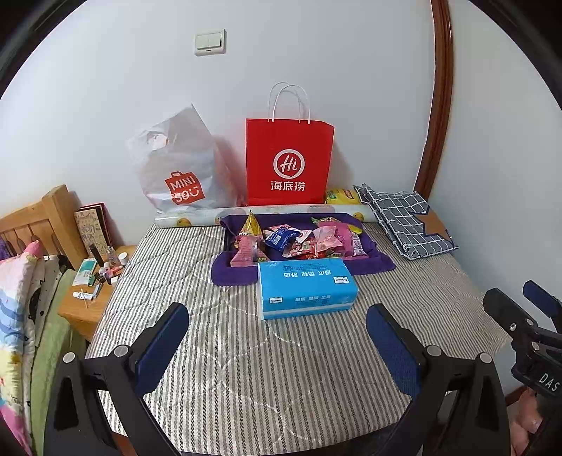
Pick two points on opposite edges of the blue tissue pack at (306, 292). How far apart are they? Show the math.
Physical size ≈ 9.1 cm
Endpoints: (304, 260), (309, 314)
Size in the image = √((309 − 304)² + (314 − 260)²) = 54 px
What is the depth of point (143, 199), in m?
0.65
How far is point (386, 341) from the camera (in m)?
0.08
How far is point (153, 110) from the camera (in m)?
0.47
